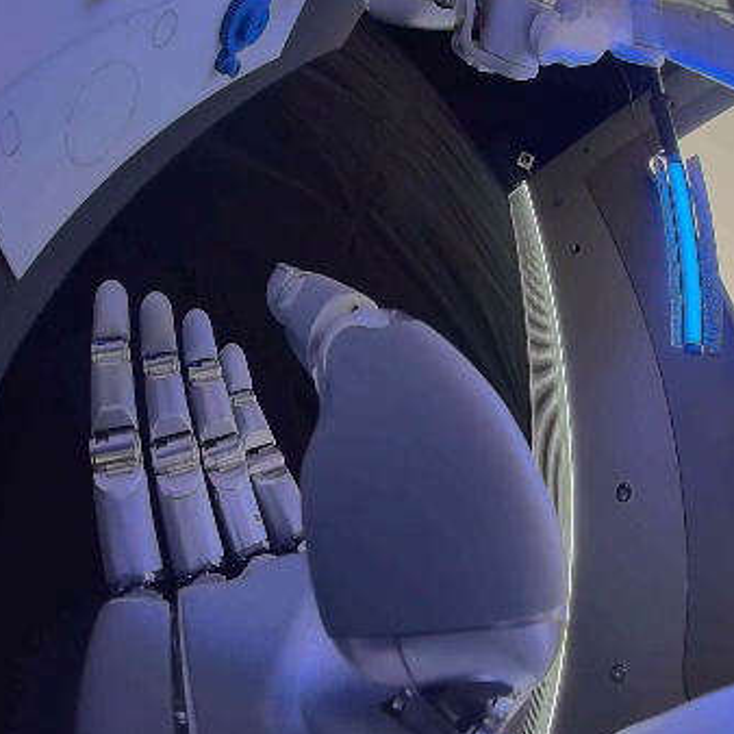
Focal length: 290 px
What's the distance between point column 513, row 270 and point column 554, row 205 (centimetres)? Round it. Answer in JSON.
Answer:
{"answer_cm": 76}
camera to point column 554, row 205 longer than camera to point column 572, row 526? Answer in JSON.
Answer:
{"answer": true}
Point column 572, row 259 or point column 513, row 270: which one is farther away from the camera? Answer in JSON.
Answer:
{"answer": "point column 513, row 270"}
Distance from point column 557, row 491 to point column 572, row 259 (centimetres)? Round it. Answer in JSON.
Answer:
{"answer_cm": 141}
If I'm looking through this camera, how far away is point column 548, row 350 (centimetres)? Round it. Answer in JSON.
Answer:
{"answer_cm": 190}
